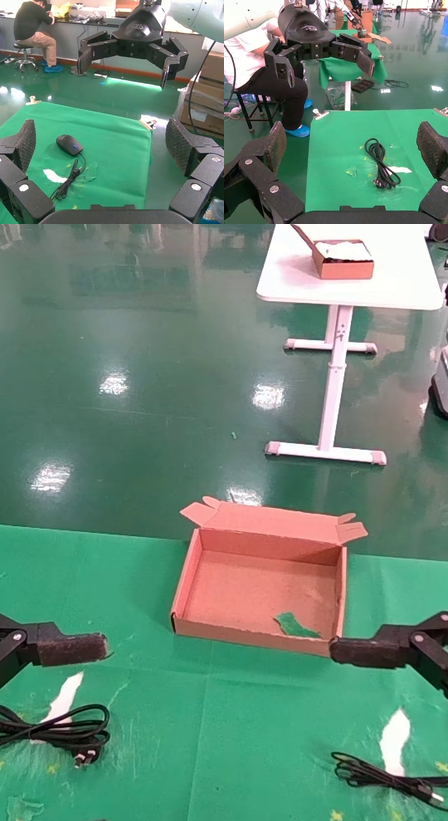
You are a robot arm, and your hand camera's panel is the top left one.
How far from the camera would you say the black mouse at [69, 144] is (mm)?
~672 millimetres
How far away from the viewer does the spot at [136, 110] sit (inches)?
~97.4 inches
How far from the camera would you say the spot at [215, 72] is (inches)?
~71.1 inches
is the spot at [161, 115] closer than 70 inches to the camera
no
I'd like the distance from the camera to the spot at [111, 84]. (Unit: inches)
~120.0 inches
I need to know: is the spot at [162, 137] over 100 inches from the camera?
no
